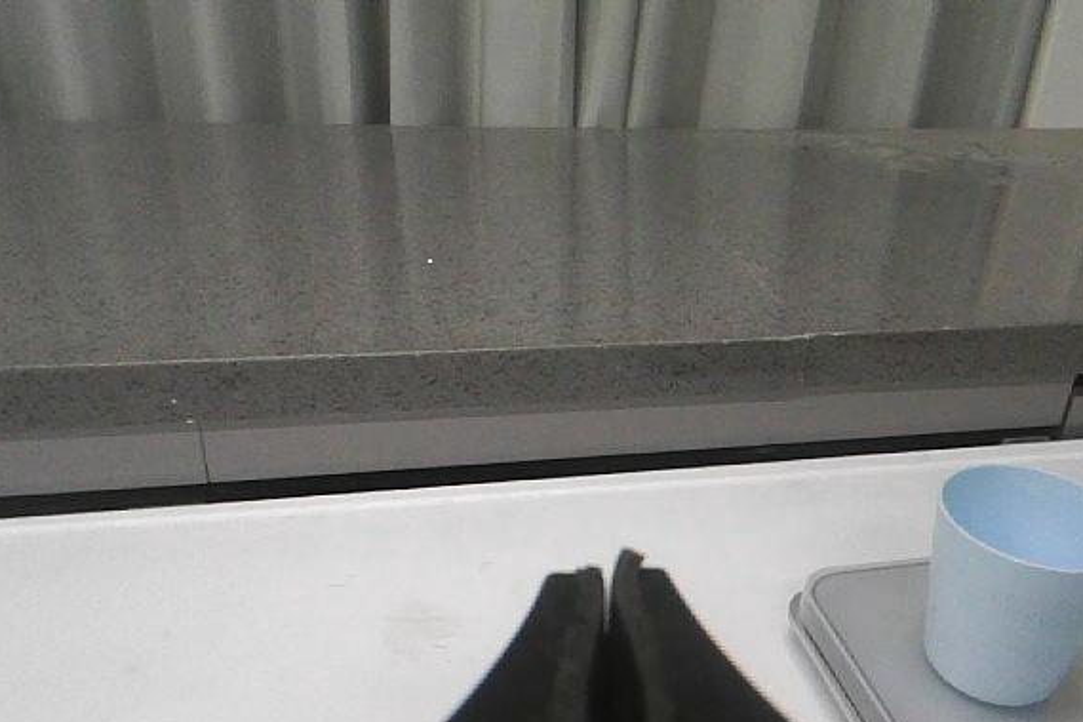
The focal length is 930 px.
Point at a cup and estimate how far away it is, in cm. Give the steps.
Location: (1024, 629)
Opposite edges: (955, 686), (1060, 476)
Apparent size = √((1060 - 955)² + (686 - 476)²) = 235 px
Real size ≈ 10.0 cm
Depth = focal length · real size / apparent size = 930 · 10.0 / 235 = 39.6 cm
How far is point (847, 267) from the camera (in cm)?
70.6
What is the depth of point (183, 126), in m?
1.021
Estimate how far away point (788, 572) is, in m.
0.536
